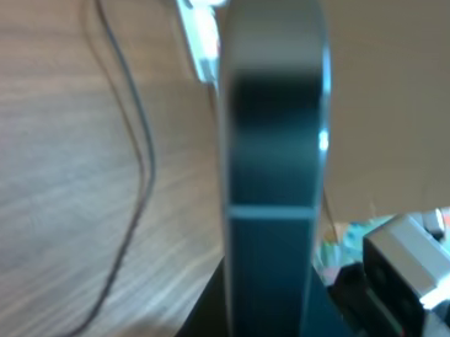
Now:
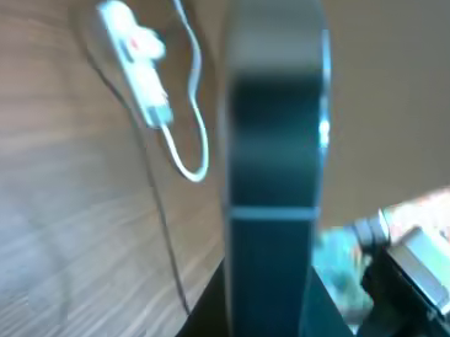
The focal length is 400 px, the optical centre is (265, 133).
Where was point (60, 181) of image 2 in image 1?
[93, 133]
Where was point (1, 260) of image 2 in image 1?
[13, 216]
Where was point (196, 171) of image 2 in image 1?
hidden
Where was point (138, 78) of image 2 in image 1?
[195, 26]
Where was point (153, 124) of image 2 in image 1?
[204, 79]
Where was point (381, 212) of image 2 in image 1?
[443, 208]
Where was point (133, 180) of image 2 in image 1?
[175, 139]
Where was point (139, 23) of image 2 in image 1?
out of view
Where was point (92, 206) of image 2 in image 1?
[126, 164]
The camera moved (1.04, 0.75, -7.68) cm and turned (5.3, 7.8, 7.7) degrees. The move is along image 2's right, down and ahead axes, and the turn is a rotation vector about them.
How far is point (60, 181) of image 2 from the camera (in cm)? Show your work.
Same point in image 1: (93, 133)
Lens distortion: small
Corrected for the turn = (93, 133) rotated by (-5.3, -7.8, -7.7) degrees = (27, 200)
Parallax in x = 27 - 60 = -33 px
Pixels from centre = 27 - 265 = -238 px
Depth = (focal length * move right - pixels from centre * move ahead) / parallax = (400 * 1.04 - (-238) * (-7.68)) / (-33) = (416 - 1827.84) / (-33) = -1411.84 / (-33) = 42.8 cm
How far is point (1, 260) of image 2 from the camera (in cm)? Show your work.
Same point in image 1: (13, 216)
Lens distortion: small
Corrected for the turn = (13, 216) rotated by (-5.3, -7.8, -7.7) degrees = (-61, 308)
Parallax in x = -61 - 1 = -62 px
Pixels from centre = -61 - 265 = -326 px
Depth = (focal length * move right - pixels from centre * move ahead) / parallax = (400 * 1.04 - (-326) * (-7.68)) / (-62) = (416 - 2503.68) / (-62) = -2087.68 / (-62) = 33.7 cm
